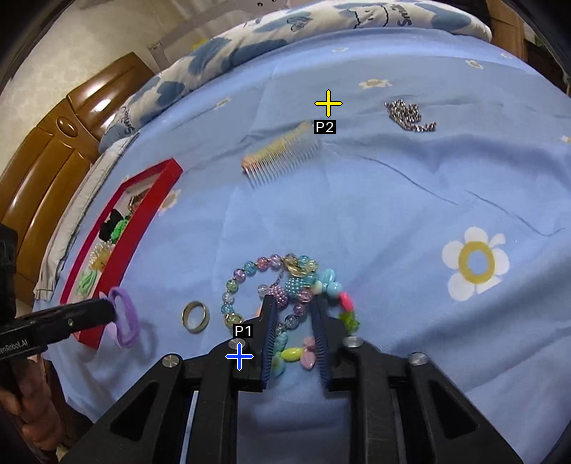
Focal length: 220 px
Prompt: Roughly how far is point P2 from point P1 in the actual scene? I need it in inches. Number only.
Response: 11.6

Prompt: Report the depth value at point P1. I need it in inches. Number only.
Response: 2.9

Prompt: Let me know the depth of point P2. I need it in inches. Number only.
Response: 9.6

